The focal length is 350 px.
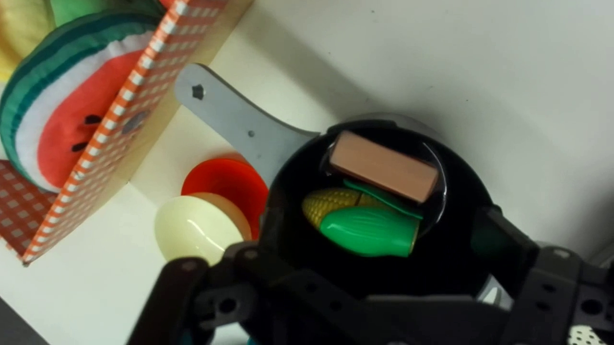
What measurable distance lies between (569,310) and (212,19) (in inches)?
7.76

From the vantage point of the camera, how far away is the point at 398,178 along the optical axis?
163 mm

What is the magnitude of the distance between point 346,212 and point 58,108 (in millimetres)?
159

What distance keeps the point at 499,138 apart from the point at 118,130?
22.6 centimetres

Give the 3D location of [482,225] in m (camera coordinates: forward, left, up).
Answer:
(0.150, -0.074, -0.022)

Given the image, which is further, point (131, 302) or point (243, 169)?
point (131, 302)

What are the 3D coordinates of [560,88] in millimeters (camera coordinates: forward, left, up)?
(206, -148, 50)

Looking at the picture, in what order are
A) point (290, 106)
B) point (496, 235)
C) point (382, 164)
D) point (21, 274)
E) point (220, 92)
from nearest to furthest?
point (496, 235)
point (382, 164)
point (220, 92)
point (290, 106)
point (21, 274)

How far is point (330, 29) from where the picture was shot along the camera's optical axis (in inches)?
9.22

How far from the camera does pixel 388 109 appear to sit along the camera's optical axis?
0.239 m

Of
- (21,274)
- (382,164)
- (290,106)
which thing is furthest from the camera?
(21,274)

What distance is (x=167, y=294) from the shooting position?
0.313ft

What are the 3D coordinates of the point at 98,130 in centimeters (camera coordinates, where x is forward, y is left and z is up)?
(18.1, 10.8, 2.2)

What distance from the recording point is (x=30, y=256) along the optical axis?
22.5cm

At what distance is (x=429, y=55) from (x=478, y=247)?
0.126 m

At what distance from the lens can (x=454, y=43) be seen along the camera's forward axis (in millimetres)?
215

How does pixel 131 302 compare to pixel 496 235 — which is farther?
pixel 131 302

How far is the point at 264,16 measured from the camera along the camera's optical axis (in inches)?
9.61

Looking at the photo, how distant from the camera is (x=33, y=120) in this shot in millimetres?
178

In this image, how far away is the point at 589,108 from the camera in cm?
20.5

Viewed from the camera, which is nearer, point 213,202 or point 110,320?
point 213,202

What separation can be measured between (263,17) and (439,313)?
0.725ft

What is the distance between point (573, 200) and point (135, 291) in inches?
15.13
